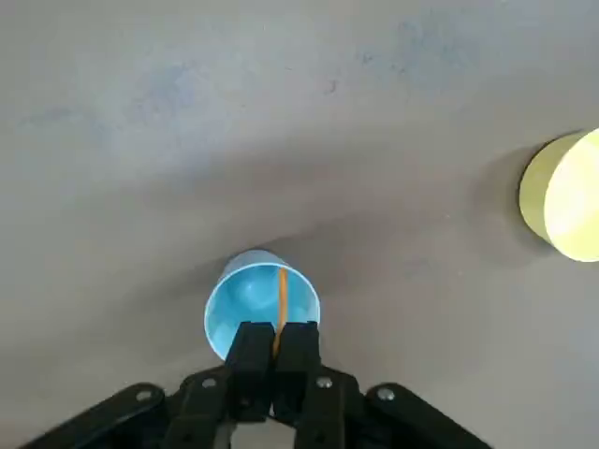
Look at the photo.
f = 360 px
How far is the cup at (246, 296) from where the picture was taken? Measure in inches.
12.3 in or so.

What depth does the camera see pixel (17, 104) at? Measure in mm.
I'd estimate 254 mm.

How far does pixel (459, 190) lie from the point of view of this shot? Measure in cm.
Maybe 32.8 cm.

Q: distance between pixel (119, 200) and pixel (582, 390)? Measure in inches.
They're about 21.0 in apart.

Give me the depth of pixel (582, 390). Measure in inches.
It's about 16.5 in away.

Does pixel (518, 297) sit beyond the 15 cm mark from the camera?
Yes

